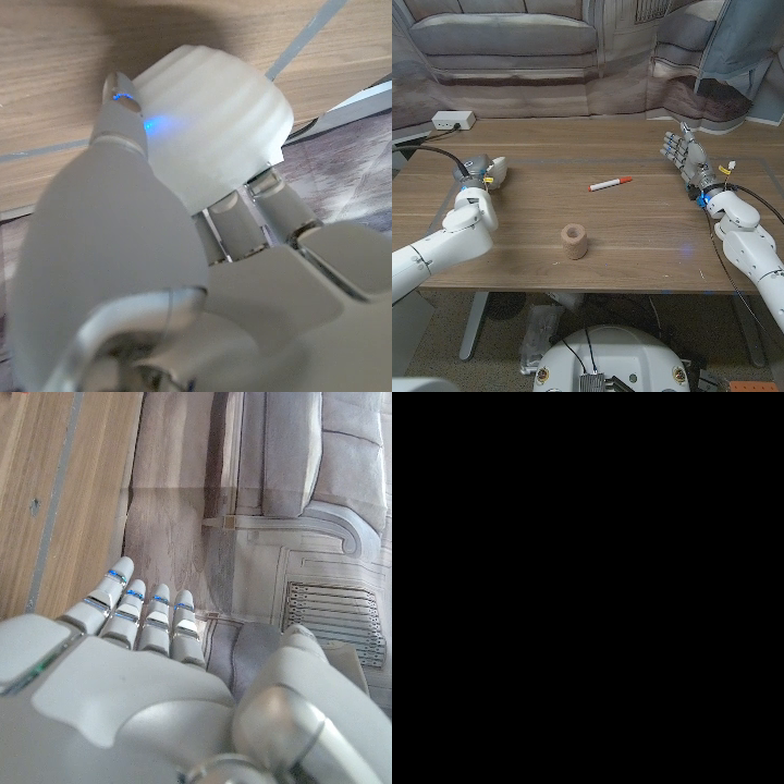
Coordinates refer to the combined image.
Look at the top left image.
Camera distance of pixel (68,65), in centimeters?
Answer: 15.1 centimeters
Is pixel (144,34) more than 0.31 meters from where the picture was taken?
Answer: No
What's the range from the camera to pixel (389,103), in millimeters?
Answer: 599 millimeters
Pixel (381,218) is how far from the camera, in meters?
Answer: 0.583 meters
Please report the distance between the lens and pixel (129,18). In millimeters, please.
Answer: 134 millimeters
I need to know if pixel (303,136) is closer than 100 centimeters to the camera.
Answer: Yes
